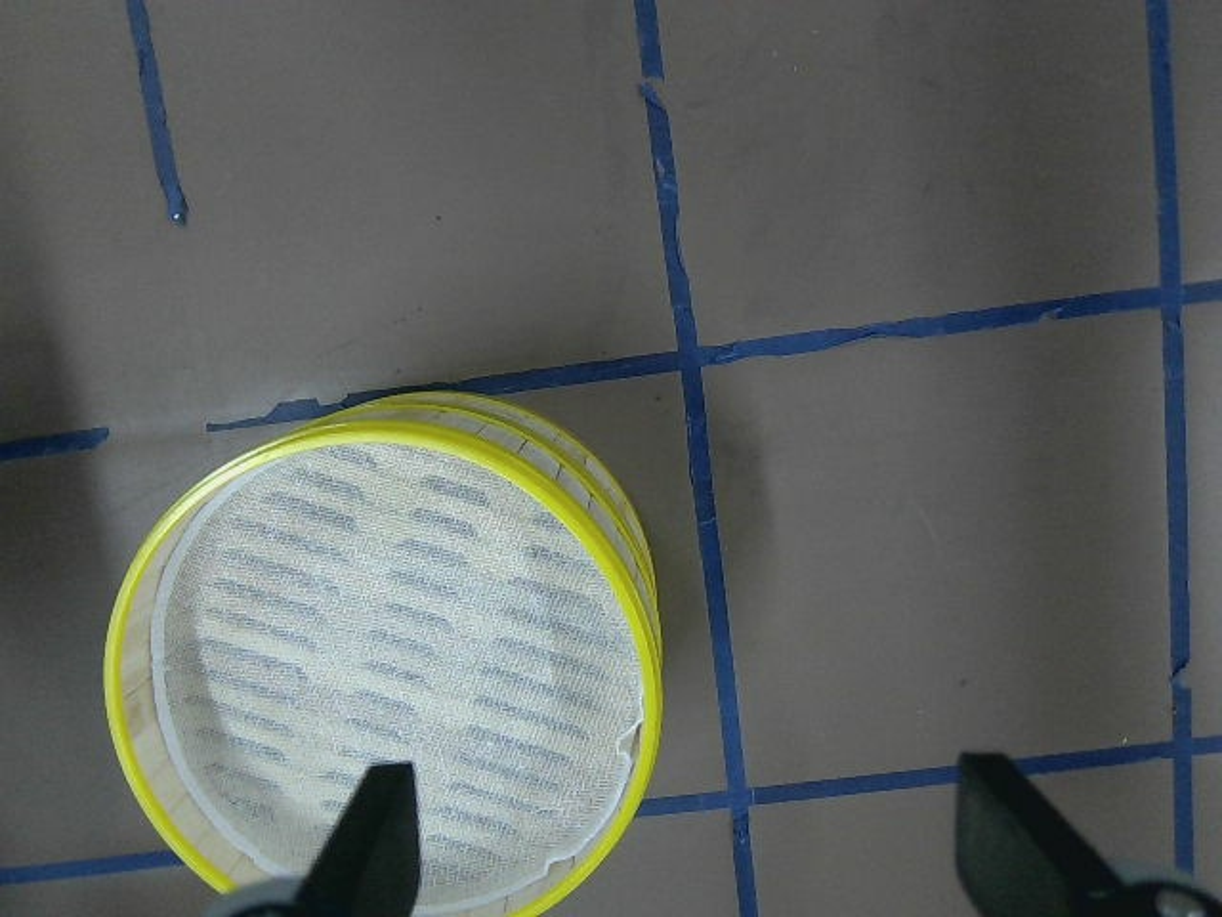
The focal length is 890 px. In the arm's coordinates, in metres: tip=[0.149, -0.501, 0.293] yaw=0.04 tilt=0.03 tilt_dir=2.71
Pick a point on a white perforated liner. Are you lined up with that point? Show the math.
White perforated liner: pixel (371, 602)
Spot straight below the gripper: (657, 514)
Gap right in the picture: about -0.124 m
Gap up in the picture: about -0.022 m
Picture right, in the arm's axes = (cos(yaw), sin(yaw)) = (cos(0.04), sin(0.04)) = (0.999, 0.040)
Picture up, in the arm's axes = (-sin(yaw), cos(yaw)) = (-0.040, 0.999)
Move = gap right * picture right + gap up * picture up = -0.124 * (0.999, 0.040) + (-0.022) * (-0.040, 0.999) = (-0.123, -0.027) m
New position = tip + move = (0.149, -0.501) + (-0.123, -0.027) = (0.026, -0.528) m
Length of the move = sqrt((-0.123)^2 + (-0.027)^2) = 0.126 m
Lined up (within 0.02 m)? 0.126 >= 0.02, so no
